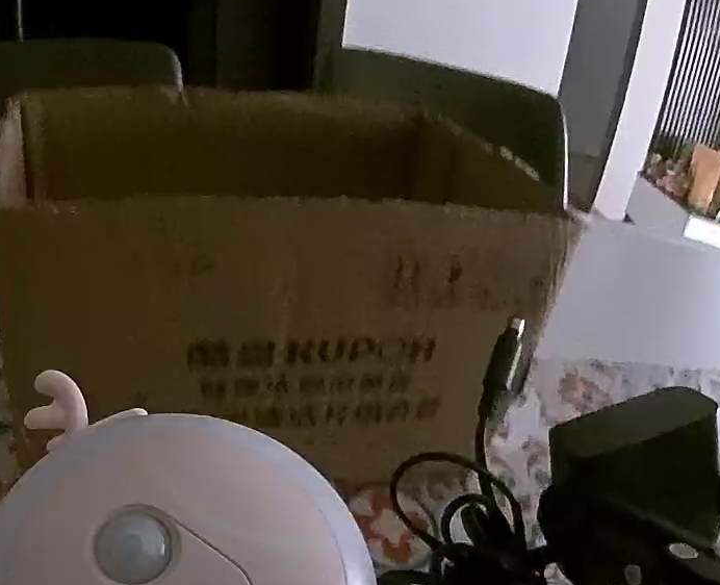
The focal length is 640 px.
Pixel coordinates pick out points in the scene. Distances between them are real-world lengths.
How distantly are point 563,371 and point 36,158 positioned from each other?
369 millimetres

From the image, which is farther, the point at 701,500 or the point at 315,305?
the point at 315,305

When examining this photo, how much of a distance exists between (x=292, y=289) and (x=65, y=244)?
3.15 inches

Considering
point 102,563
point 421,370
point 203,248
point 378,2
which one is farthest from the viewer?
point 378,2

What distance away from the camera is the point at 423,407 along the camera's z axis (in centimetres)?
28.6

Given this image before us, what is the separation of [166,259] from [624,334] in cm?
44.5

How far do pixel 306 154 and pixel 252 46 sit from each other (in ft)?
4.451

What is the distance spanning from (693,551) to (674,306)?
0.561 m

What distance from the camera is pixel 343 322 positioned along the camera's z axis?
9.53 inches

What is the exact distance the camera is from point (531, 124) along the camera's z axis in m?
0.889

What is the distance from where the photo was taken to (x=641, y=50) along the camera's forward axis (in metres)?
2.687

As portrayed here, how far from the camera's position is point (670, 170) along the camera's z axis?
2598 mm

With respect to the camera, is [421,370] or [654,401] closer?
[654,401]

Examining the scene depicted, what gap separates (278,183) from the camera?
1.165ft

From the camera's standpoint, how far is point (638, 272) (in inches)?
26.14

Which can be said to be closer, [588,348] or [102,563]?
[102,563]

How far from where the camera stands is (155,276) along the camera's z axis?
0.663 feet

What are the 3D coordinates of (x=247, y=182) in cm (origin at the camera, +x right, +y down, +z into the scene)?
(-6.0, -6.1, 34.8)

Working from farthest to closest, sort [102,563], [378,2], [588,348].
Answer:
[378,2] → [588,348] → [102,563]

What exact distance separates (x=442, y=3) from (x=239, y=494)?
1.509 metres

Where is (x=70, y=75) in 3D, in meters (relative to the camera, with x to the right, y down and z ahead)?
(-0.289, -0.245, 0.610)

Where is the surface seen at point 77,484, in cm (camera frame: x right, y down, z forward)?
(-4.3, 2.9, 8.9)

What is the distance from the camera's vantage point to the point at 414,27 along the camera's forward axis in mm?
1420
